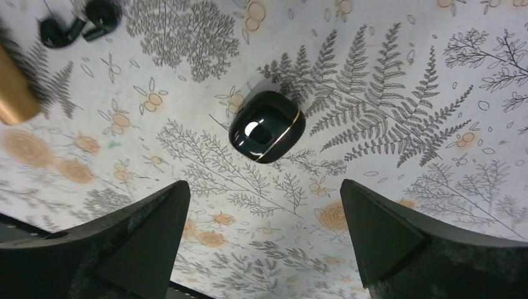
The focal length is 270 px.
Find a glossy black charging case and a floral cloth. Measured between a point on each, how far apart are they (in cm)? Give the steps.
Glossy black charging case: pixel (266, 130), depth ~ 18.1 cm
Floral cloth: pixel (400, 71), depth ~ 17.8 cm
Gap in the image plane ~ 9.7 cm
Depth gap = 18.1 - 17.8 = 0.3 cm
Straight-line distance = sqrt(gap in the image plane**2 + depth gap**2) = sqrt(9.7**2 + 0.3**2) = 9.7 cm
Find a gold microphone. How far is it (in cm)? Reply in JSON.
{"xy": [18, 103], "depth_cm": 18.2}
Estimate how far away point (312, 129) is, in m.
0.207
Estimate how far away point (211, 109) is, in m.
0.201
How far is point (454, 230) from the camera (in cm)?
7.8
